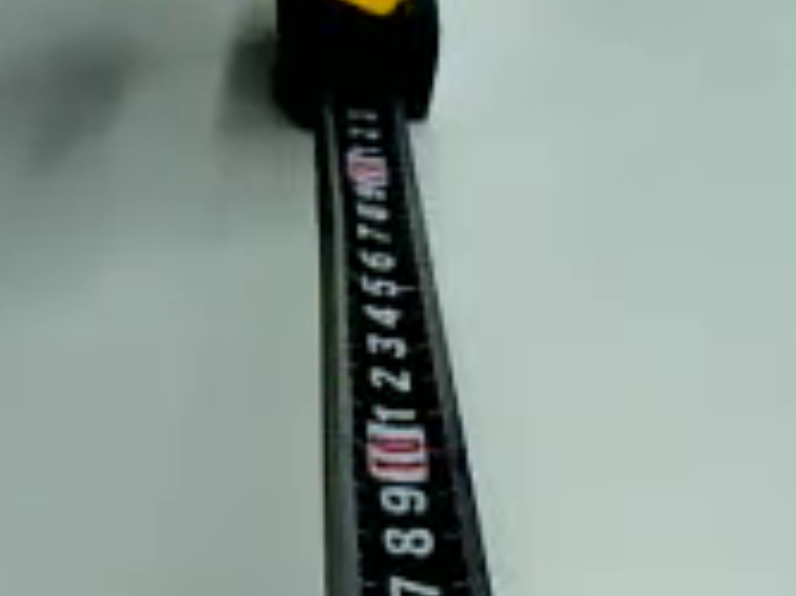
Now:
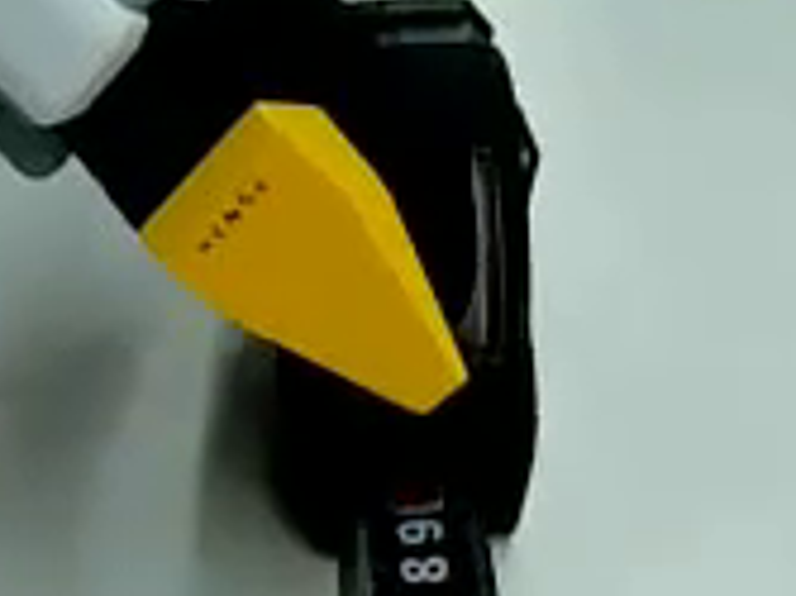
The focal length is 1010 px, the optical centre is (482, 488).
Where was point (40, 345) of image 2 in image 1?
[96, 57]
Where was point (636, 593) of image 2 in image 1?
[503, 152]
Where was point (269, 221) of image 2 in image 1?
out of view
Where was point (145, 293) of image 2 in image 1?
[172, 26]
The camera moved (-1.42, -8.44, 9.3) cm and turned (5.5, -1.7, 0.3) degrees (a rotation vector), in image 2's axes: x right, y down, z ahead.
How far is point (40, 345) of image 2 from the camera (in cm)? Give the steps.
Match in image 1: (96, 57)
Lens distortion: too large to triangulate
Depth ≈ 24.2 cm
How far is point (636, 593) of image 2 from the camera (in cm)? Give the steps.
Match in image 1: (503, 152)
Lens distortion: too large to triangulate
Depth ≈ 17.9 cm
